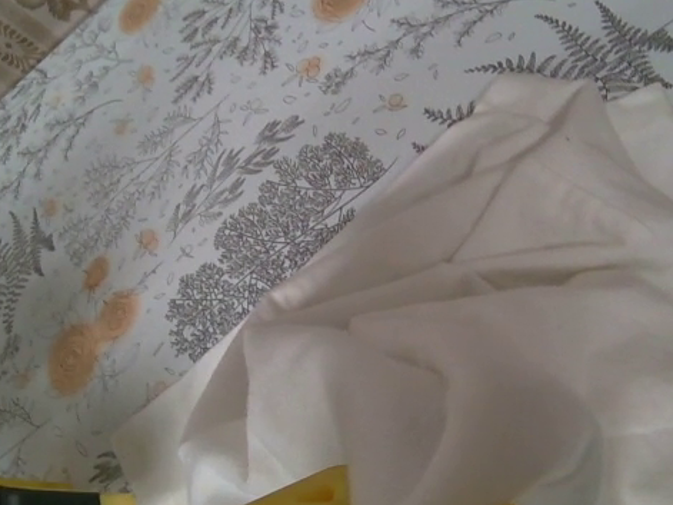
Input: Please tell me the depth of the surface at 0,25 as seen from the camera. No need to be exact. Use a full sentence.
Output: The distance between the lens and the surface at 0,25 is 19 inches.
Input: how far away is the surface at 520,232 from the camera in this shot
No need to be exact. Use a full sentence.
Output: Measured from the camera, the surface at 520,232 is 9 inches away.
Input: Camera distance of the cloth located at 499,278? No need to be exact. Use a full sentence.
Output: From where the picture was taken, the cloth located at 499,278 is about 9 inches away.
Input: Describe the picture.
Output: A crumpled piece of pale fabric lies on a white surface printed with grey plants and orange flowers, with yellow gripper parts at the bottom edge.
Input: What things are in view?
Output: Crumpled off-white cloth, botanical-print surface, yellow gripper parts, brown patterned corner
Input: i need the depth for the surface at 583,165
No need to be exact. Use a full sentence.
Output: The surface at 583,165 appears at a camera distance of 9 inches.
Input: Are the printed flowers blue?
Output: No, the printed flowers are orange.
